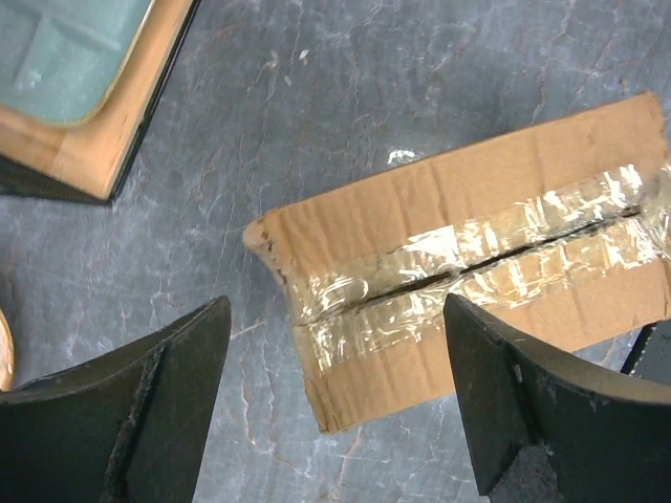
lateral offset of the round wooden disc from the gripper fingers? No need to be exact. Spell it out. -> Ten inches left
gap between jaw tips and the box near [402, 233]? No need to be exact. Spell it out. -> Two inches
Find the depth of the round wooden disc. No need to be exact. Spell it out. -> Twelve inches
